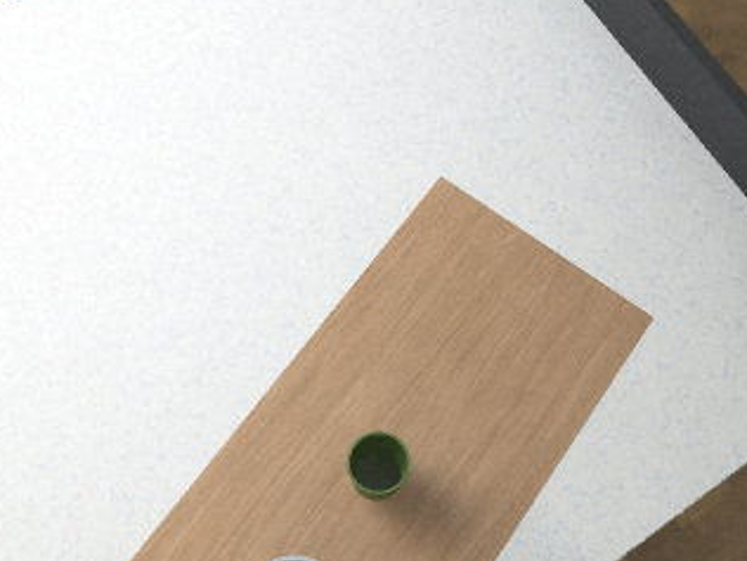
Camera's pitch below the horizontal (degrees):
68°
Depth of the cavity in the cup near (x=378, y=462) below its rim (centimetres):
6 centimetres
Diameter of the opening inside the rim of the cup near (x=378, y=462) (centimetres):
6 centimetres
